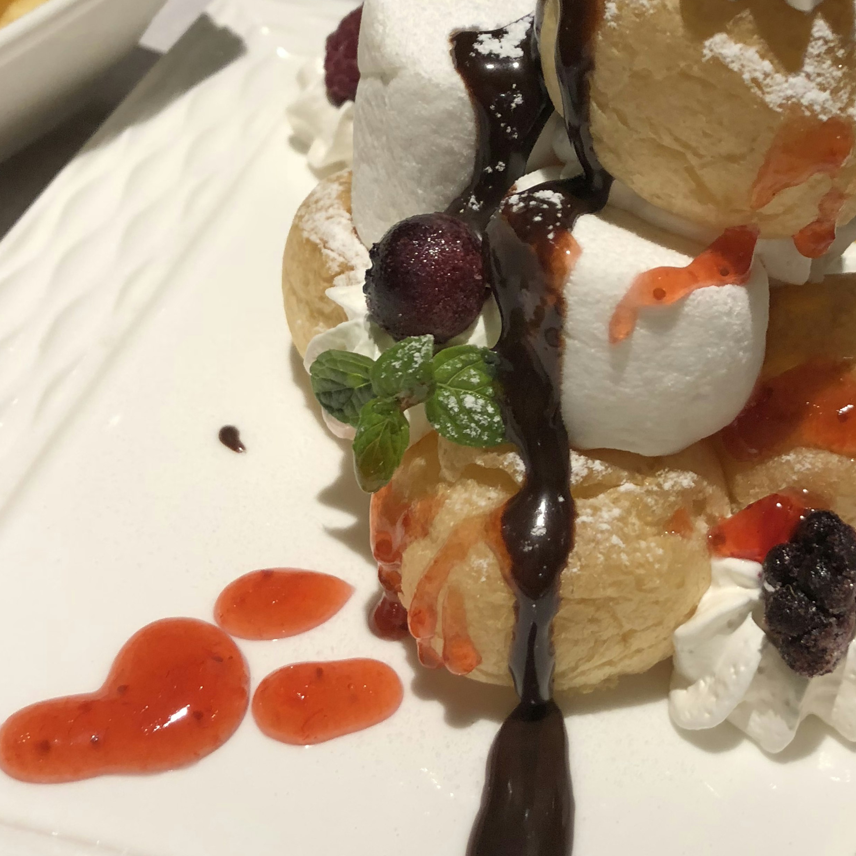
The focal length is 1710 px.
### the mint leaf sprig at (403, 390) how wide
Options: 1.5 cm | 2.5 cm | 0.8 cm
2.5 cm

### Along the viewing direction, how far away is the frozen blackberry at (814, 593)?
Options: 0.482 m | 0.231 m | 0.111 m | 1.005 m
0.231 m

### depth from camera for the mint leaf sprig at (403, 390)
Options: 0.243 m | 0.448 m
0.243 m

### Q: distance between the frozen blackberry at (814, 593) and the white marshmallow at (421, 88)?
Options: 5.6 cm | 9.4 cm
9.4 cm

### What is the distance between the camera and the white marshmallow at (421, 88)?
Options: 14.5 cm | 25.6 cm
25.6 cm

